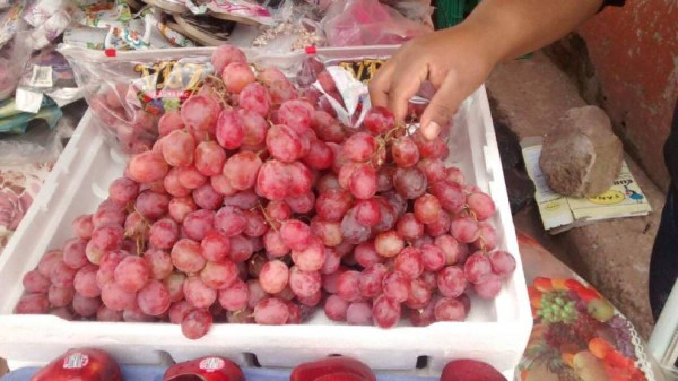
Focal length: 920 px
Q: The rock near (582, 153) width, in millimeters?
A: 89 millimeters
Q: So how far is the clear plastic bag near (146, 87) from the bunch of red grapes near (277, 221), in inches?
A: 8.4 inches
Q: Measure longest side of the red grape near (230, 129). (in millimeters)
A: 25 millimeters
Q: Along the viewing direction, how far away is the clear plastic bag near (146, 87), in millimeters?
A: 742 millimeters
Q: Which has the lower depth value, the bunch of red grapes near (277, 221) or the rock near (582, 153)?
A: The bunch of red grapes
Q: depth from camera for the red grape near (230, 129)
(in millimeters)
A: 568 millimeters
